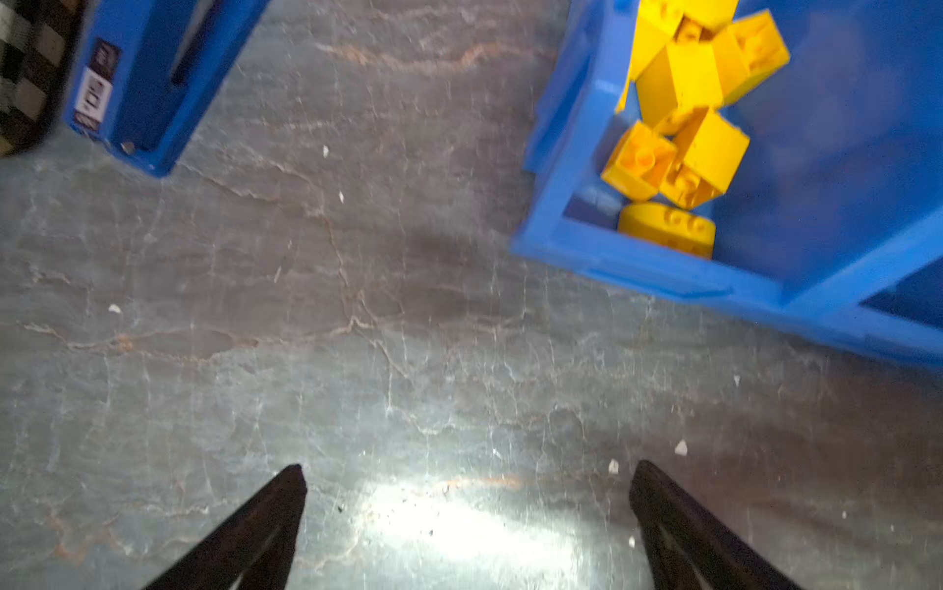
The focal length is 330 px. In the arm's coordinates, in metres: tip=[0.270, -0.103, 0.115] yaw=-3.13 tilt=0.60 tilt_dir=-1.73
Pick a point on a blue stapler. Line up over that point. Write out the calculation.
Blue stapler: pixel (158, 54)
Where the gripper would land: (443, 405)
Offset right in the image ≈ -0.150 m
Offset up in the image ≈ 0.174 m
Image right, in the arm's axes = (cos(yaw), sin(yaw)) = (cos(-3.13), sin(-3.13)) = (-1.000, -0.012)
Image up, in the arm's axes = (-sin(yaw), cos(yaw)) = (0.012, -1.000)
Move = offset right · image right + offset up · image up = -0.150 · (-1.000, -0.012) + 0.174 · (0.012, -1.000) = (0.152, -0.172) m
New position = tip + move = (0.270, -0.103) + (0.152, -0.172) = (0.422, -0.275) m
Length of the move = √(0.152² + (-0.172)²) = 0.230 m
Lined up to begin with (within 0.02 m)? 0.230 ≥ 0.02, so no
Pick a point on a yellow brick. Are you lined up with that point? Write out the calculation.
Yellow brick: pixel (751, 52)
Where the gripper would land: (443, 405)
Offset right in the image ≈ 0.184 m
Offset up in the image ≈ 0.200 m
Image right, in the arm's axes = (cos(yaw), sin(yaw)) = (cos(-3.13), sin(-3.13)) = (-1.000, -0.012)
Image up, in the arm's axes = (-sin(yaw), cos(yaw)) = (0.012, -1.000)
Move = offset right · image right + offset up · image up = 0.184 · (-1.000, -0.012) + 0.200 · (0.012, -1.000) = (-0.182, -0.202) m
New position = tip + move = (0.270, -0.103) + (-0.182, -0.202) = (0.088, -0.305) m
Length of the move = √((-0.182)² + (-0.202)²) = 0.272 m
Lined up (within 0.02 m)? 0.272 ≥ 0.02, so no
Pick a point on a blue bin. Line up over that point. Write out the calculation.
Blue bin: pixel (826, 265)
Where the gripper would land: (443, 405)
Offset right in the image ≈ 0.174 m
Offset up in the image ≈ 0.069 m
Image right, in the arm's axes = (cos(yaw), sin(yaw)) = (cos(-3.13), sin(-3.13)) = (-1.000, -0.012)
Image up, in the arm's axes = (-sin(yaw), cos(yaw)) = (0.012, -1.000)
Move = offset right · image right + offset up · image up = 0.174 · (-1.000, -0.012) + 0.069 · (0.012, -1.000) = (-0.173, -0.071) m
New position = tip + move = (0.270, -0.103) + (-0.173, -0.071) = (0.097, -0.174) m
Length of the move = √((-0.173)² + (-0.071)²) = 0.187 m
Lined up to begin with (within 0.02 m)? 0.187 ≥ 0.02, so no
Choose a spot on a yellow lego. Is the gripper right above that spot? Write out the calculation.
Yellow lego: pixel (650, 222)
Where the gripper would land: (443, 405)
Offset right in the image ≈ 0.125 m
Offset up in the image ≈ 0.105 m
Image right, in the arm's axes = (cos(yaw), sin(yaw)) = (cos(-3.13), sin(-3.13)) = (-1.000, -0.012)
Image up, in the arm's axes = (-sin(yaw), cos(yaw)) = (0.012, -1.000)
Move = offset right · image right + offset up · image up = 0.125 · (-1.000, -0.012) + 0.105 · (0.012, -1.000) = (-0.124, -0.106) m
New position = tip + move = (0.270, -0.103) + (-0.124, -0.106) = (0.146, -0.209) m
Length of the move = √((-0.124)² + (-0.106)²) = 0.163 m
Lined up (within 0.02 m)? 0.163 ≥ 0.02, so no
